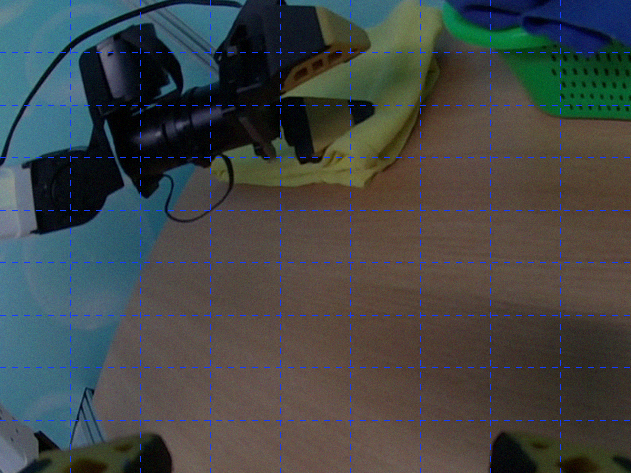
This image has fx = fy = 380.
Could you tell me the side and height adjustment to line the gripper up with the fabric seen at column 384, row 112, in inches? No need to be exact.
2in right / 3in up

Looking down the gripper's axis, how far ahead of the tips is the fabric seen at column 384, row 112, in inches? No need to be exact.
around 10in

